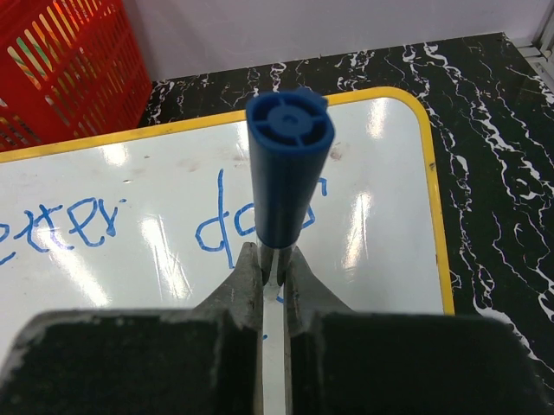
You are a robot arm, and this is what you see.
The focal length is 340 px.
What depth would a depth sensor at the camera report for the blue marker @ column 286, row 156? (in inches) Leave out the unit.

2.0

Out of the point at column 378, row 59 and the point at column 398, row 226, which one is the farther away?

point at column 378, row 59

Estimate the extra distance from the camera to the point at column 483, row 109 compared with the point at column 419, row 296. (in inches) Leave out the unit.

10.1

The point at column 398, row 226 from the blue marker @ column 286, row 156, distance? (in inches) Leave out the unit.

6.3

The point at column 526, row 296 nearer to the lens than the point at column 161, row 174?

no

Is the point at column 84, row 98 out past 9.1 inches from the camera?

yes

